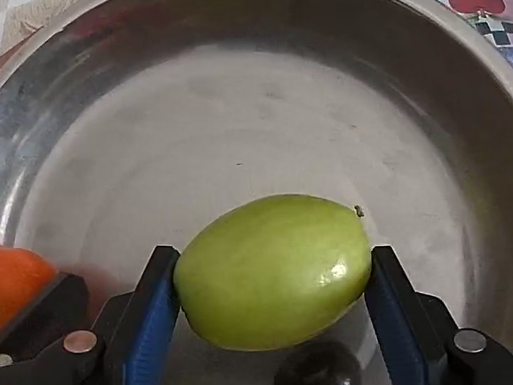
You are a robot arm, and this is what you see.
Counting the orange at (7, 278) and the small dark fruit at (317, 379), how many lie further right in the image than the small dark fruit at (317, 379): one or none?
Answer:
none
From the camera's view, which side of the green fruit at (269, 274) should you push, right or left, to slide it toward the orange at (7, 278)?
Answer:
right
